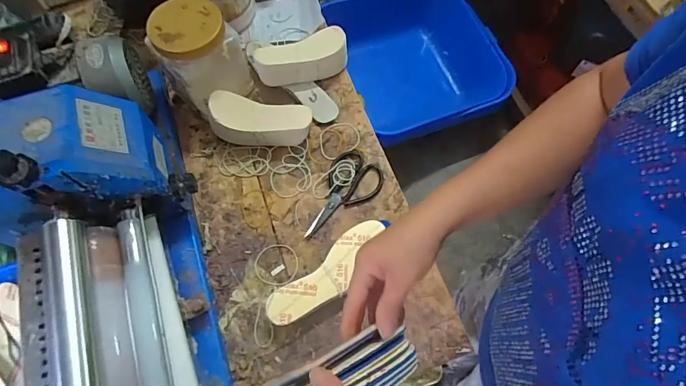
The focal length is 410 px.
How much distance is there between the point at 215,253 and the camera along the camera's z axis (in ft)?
2.25

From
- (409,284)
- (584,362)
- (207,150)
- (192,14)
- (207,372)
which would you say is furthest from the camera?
(207,150)

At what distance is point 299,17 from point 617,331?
850 millimetres

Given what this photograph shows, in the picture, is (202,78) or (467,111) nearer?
(202,78)

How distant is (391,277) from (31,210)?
0.46 metres

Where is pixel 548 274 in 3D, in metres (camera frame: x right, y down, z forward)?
(0.142, 0.057, 0.283)

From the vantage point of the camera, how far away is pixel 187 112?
80.2 centimetres

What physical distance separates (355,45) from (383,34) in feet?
0.41

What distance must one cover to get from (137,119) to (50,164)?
0.17 meters

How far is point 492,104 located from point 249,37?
2.835ft

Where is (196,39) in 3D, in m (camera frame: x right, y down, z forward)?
(-0.228, -0.240, 0.640)

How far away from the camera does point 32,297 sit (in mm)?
545

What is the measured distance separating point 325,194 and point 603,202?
528mm

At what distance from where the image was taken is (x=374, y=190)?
0.72 m

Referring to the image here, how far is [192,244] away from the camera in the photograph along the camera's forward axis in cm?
65.5

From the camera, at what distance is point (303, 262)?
0.68 meters

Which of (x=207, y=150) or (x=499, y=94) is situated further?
(x=499, y=94)

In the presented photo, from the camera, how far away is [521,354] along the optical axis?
30.4 cm

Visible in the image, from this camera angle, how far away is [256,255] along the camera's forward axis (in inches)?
27.02

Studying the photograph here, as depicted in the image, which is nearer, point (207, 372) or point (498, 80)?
point (207, 372)

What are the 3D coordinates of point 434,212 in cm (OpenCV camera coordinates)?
(8.8, 1.8, 39.3)

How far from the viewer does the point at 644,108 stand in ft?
0.75

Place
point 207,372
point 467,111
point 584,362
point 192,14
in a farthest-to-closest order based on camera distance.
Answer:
point 467,111 → point 192,14 → point 207,372 → point 584,362
